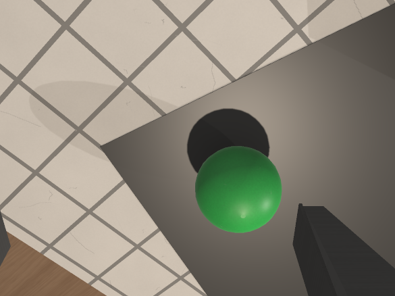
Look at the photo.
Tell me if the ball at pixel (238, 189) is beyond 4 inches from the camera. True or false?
true
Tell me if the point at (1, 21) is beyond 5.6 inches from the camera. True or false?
true
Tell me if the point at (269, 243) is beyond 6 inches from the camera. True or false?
true
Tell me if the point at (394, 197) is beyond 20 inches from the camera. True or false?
false
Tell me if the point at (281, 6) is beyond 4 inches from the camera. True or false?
true
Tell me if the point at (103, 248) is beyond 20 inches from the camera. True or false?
false
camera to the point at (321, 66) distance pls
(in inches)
7.8 inches
